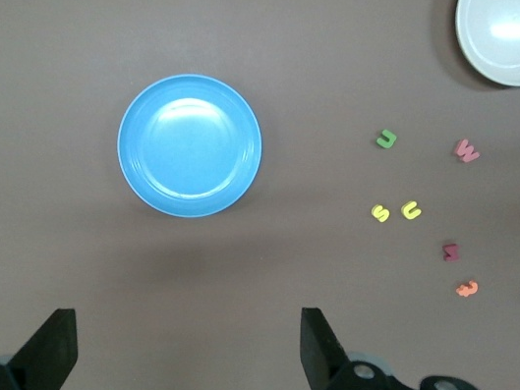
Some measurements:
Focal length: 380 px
From this photo, how wide is the blue plate seen at [189, 145]? Use a full sentence.
=> Width-wise, the blue plate seen at [189, 145] comes in at 200 millimetres.
what depth is the beige-white plate seen at [495, 17] at
Use a full sentence.
=> The depth of the beige-white plate seen at [495, 17] is 538 millimetres.
